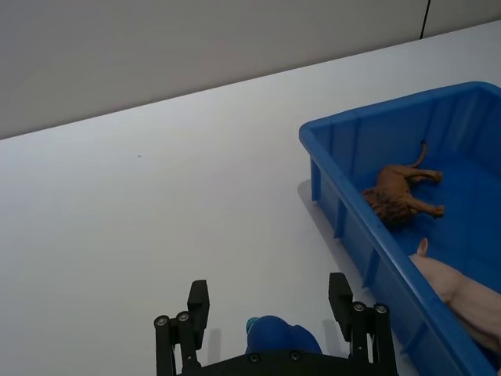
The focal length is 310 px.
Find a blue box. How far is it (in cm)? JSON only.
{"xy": [350, 144], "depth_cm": 26.4}
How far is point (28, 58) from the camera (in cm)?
39.0
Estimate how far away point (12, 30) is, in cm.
36.8
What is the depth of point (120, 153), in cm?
36.5
